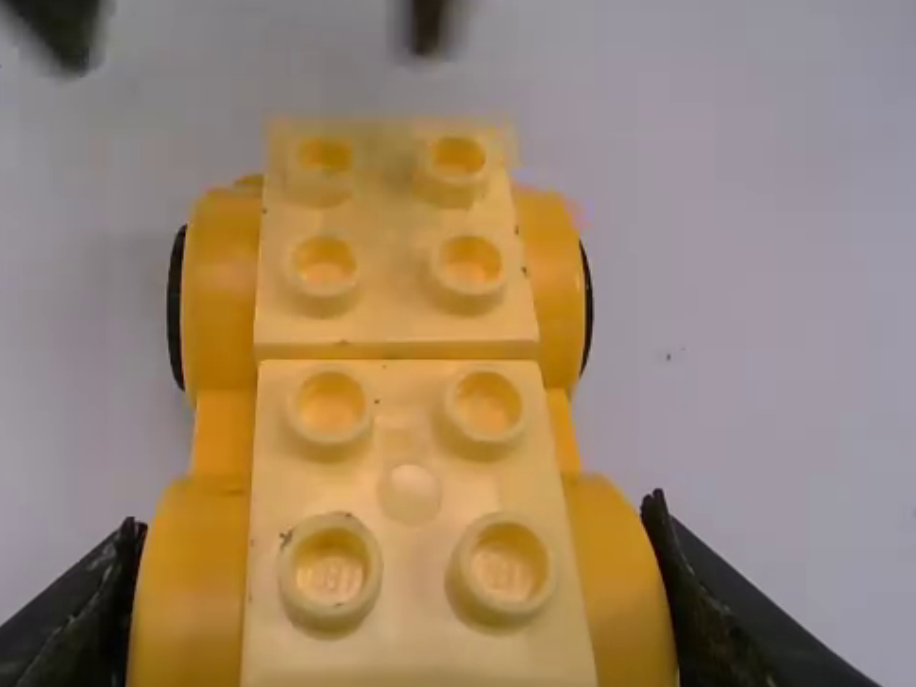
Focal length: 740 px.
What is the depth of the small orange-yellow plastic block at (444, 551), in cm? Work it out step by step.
Physical span ≈ 3.1 cm
Endpoints: (248, 551), (572, 551)
Apparent span = 572 - 248 = 324 px
Depth = focal length · physical span / apparent span = 740 · 3.1 / 324 = 7.1 cm
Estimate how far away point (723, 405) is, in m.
0.127
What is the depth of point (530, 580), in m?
0.069
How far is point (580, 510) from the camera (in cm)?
7.9
